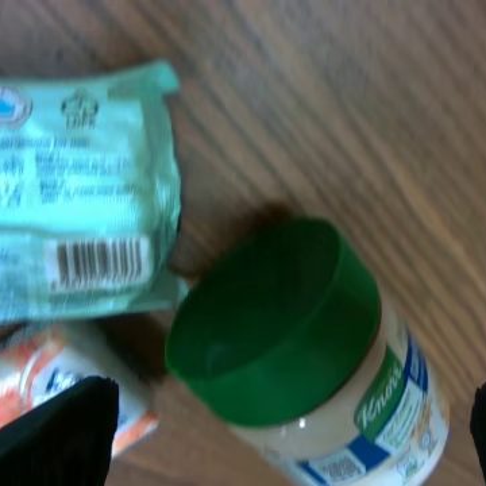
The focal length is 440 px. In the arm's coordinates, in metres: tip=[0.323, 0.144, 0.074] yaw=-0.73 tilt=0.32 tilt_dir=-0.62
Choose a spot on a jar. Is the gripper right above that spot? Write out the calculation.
Jar: pixel (293, 351)
Where the gripper would land: (268, 340)
Offset right in the picture ≈ 0.006 m
Offset up in the picture ≈ 0.000 m
Picture right, in the arm's axes = (cos(yaw), sin(yaw)) = (cos(-0.73), sin(-0.73)) = (0.745, -0.667)
Picture up, in the arm's axes = (-sin(yaw), cos(yaw)) = (0.667, 0.745)
Move = offset right * picture right + offset up * picture up = 0.006 * (0.745, -0.667) + 0.000 * (0.667, 0.745) = (0.004, -0.004) m
New position = tip + move = (0.323, 0.144) + (0.004, -0.004) = (0.327, 0.140) m
Distance to move = sqrt(0.004^2 + (-0.004)^2) = 0.006 m
Lined up (within 0.02 m)? 0.006 < 0.02, so yes
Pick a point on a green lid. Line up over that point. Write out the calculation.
Green lid: pixel (276, 326)
Where the gripper would land: (268, 340)
Offset right in the picture ≈ 0.003 m
Offset up in the picture ≈ 0.003 m
Picture right, in the arm's axes = (cos(yaw), sin(yaw)) = (cos(-0.73), sin(-0.73)) = (0.745, -0.667)
Picture up, in the arm's axes = (-sin(yaw), cos(yaw)) = (0.667, 0.745)
Move = offset right * picture right + offset up * picture up = 0.003 * (0.745, -0.667) + 0.003 * (0.667, 0.745) = (0.004, 0.000) m
New position = tip + move = (0.323, 0.144) + (0.004, 0.000) = (0.327, 0.144) m
Distance to move = sqrt(0.004^2 + 0.000^2) = 0.004 m
Already lined up (within 0.02 m)? 0.004 < 0.02, so yes
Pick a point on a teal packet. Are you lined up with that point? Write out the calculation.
Teal packet: pixel (26, 180)
Where the gripper would land: (268, 340)
Offset right in the picture ≈ -0.057 m
Offset up in the picture ≈ 0.039 m
Picture right, in the arm's axes = (cos(yaw), sin(yaw)) = (cos(-0.73), sin(-0.73)) = (0.745, -0.667)
Picture up, in the arm's axes = (-sin(yaw), cos(yaw)) = (0.667, 0.745)
Move = offset right * picture right + offset up * picture up = -0.057 * (0.745, -0.667) + 0.039 * (0.667, 0.745) = (-0.016, 0.067) m
New position = tip + move = (0.323, 0.144) + (-0.016, 0.067) = (0.307, 0.211) m
Distance to move = sqrt((-0.016)^2 + 0.067^2) = 0.069 m
Lined up (within 0.02 m)? 0.069 >= 0.02, so no
